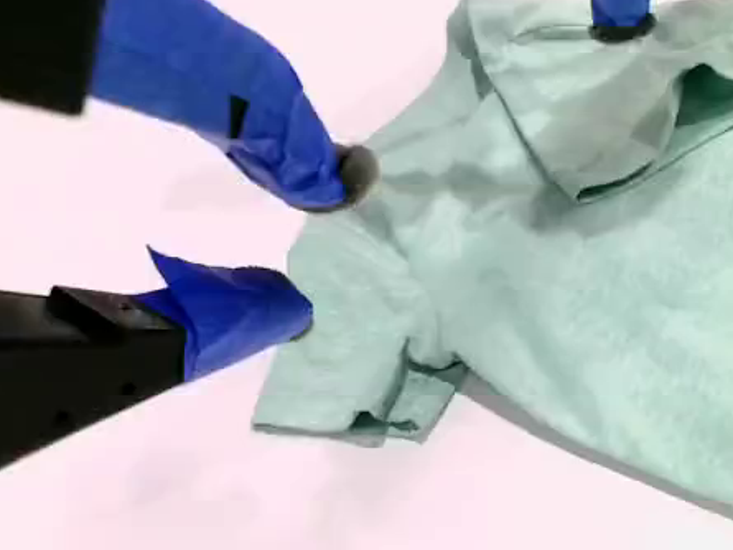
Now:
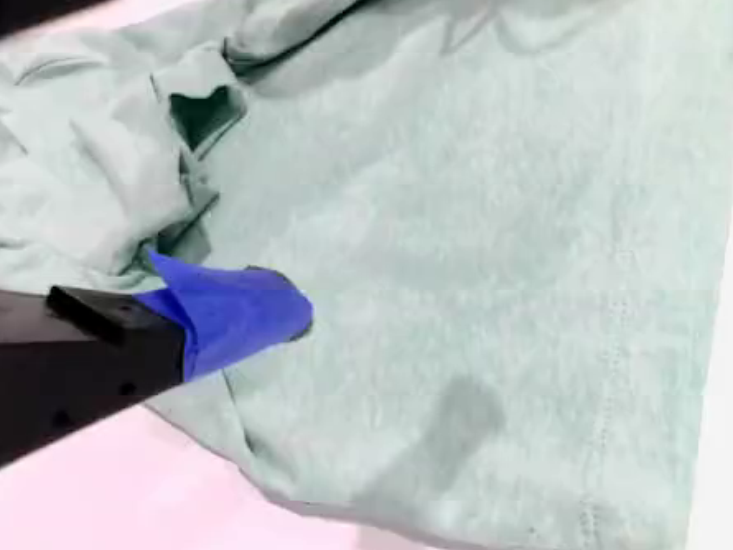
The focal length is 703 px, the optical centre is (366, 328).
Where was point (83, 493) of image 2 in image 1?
[400, 500]
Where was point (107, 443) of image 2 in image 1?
[429, 454]
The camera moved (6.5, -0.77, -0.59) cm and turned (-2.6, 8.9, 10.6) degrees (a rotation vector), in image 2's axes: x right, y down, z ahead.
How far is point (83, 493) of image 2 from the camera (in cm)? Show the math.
Same point in image 1: (400, 500)
Lens distortion: too large to triangulate
Depth by eye ≈ 19.5 cm
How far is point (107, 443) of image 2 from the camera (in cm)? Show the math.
Same point in image 1: (429, 454)
Lens distortion: too large to triangulate
Depth by eye ≈ 19.9 cm
